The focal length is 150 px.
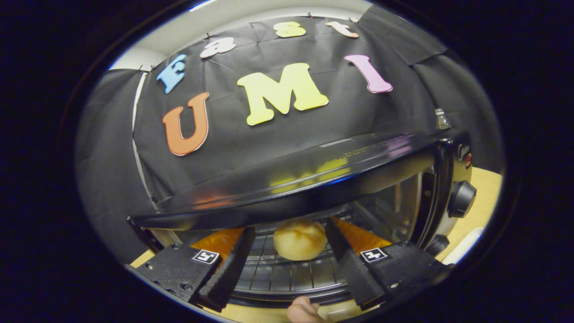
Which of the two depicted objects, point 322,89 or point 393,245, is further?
point 322,89

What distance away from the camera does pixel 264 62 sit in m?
0.54

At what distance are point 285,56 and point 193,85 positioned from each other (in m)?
0.52

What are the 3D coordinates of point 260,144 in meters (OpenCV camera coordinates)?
(-0.109, -0.088, 0.549)

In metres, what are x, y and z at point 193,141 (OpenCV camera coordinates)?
(-0.431, -0.115, 0.536)

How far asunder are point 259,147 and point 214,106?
0.31 metres

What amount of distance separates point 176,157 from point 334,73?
88.2 centimetres

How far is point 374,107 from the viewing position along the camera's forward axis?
1.655 ft

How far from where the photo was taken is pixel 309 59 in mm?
531

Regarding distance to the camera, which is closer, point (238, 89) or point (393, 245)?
point (393, 245)

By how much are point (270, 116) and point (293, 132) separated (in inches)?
4.86

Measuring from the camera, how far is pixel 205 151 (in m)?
0.54

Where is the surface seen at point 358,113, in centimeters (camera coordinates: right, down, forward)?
(29.4, -23.8, 51.2)

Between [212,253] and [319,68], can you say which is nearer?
[212,253]

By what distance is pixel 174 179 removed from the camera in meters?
0.54

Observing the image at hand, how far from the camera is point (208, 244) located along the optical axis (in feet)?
0.29

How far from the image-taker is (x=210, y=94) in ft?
1.75

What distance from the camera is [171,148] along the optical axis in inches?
20.98

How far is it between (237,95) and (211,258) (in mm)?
657

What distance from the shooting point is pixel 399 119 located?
50.4cm

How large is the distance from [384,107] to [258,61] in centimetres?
67.3
